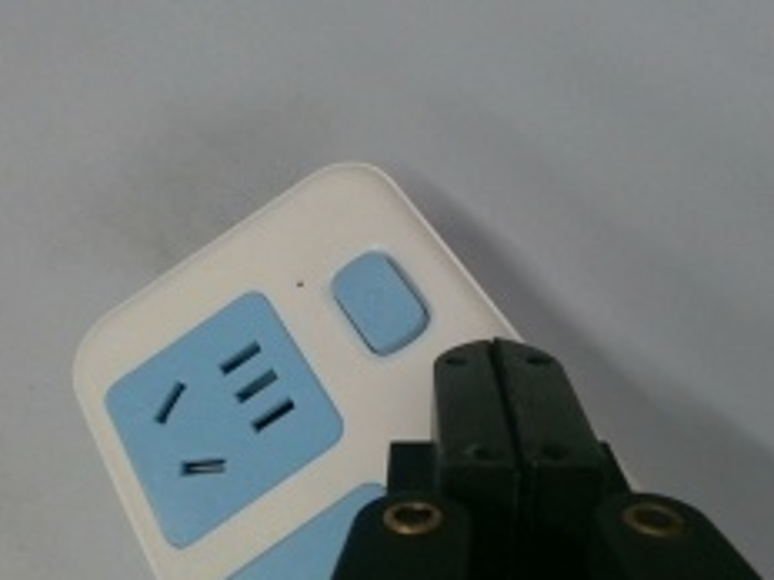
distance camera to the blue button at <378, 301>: 12cm
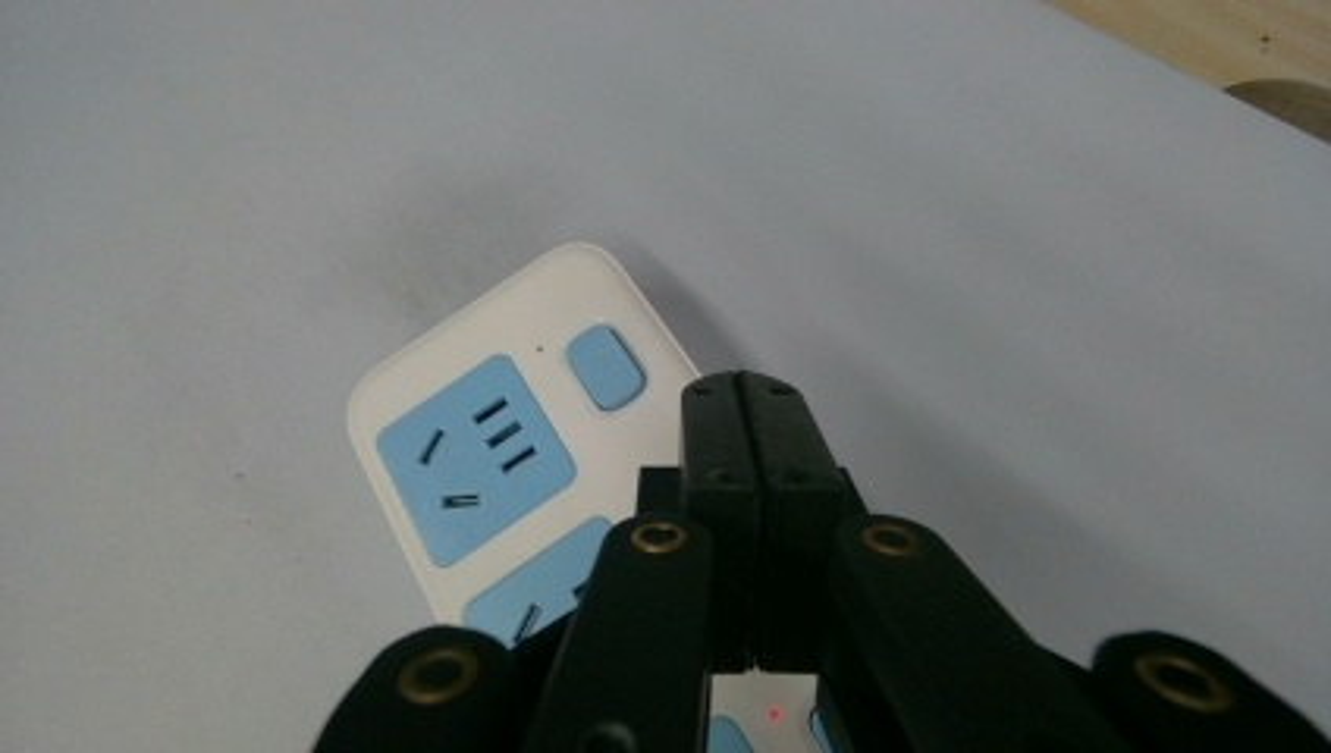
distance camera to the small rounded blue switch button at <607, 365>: 14cm
